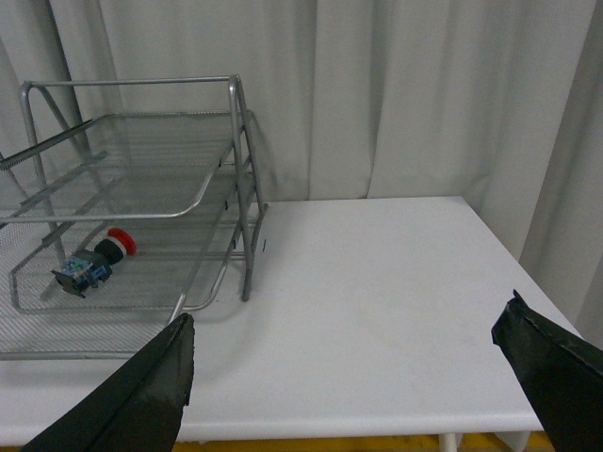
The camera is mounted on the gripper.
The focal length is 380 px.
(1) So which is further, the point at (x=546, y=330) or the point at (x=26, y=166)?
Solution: The point at (x=26, y=166)
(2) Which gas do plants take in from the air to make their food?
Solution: Carbon dioxide
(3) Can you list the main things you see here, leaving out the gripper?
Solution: White table, metal wire rack, small items on the rack, pale curtains
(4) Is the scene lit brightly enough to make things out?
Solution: Yes, the light is soft and even, and the main things are easy to make out.
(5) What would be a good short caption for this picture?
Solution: A gripper facing a nearly empty table
